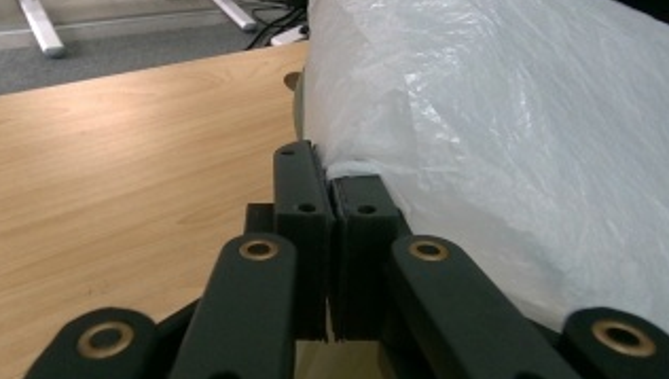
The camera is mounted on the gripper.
[INFO] the point at (297,70)/the point at (219,102) farther from lens: The point at (297,70)
[INFO] depth to the point at (210,60): 0.53 meters
[INFO] the point at (170,208) vs the point at (468,223) nearer: The point at (468,223)
